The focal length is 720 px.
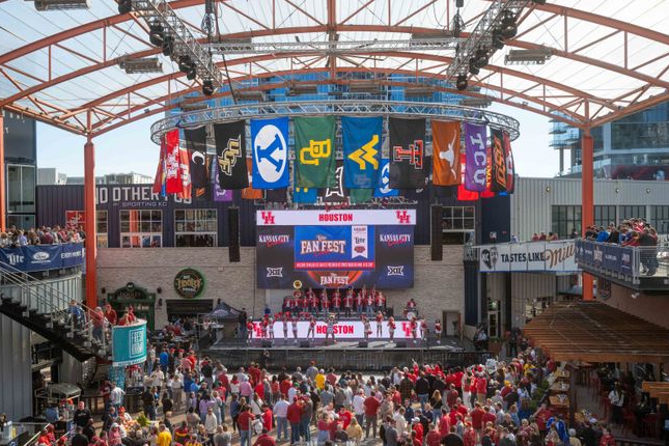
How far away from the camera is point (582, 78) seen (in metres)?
27.5

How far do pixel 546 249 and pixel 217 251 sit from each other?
51.8ft

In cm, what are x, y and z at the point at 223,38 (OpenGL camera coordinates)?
(-373, 618, -2443)

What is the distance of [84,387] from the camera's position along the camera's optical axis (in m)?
25.3

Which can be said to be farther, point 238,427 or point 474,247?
point 474,247

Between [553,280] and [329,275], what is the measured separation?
11.2 meters

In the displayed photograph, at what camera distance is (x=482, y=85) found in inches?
1178

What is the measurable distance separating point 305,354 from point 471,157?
9.97 meters

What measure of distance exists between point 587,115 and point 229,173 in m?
15.8

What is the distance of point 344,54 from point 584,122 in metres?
11.4

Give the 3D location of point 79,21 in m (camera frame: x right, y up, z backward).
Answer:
(-8.06, 6.36, -22.89)

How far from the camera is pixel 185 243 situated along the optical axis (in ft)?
120

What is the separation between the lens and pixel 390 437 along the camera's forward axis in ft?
50.2

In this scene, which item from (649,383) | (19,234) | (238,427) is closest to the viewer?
(649,383)

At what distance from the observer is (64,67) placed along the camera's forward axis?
26.9 m

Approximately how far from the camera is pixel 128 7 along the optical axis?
56.8 ft

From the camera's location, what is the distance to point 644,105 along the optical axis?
85.0ft

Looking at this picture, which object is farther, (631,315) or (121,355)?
(631,315)

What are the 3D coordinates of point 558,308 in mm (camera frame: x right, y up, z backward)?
(7951, -3041, -25694)

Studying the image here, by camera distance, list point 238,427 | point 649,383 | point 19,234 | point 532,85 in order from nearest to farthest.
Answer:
point 649,383, point 238,427, point 19,234, point 532,85

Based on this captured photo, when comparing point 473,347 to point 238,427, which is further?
point 473,347

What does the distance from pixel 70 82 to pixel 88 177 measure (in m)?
6.48

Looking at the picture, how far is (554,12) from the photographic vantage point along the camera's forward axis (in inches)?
865
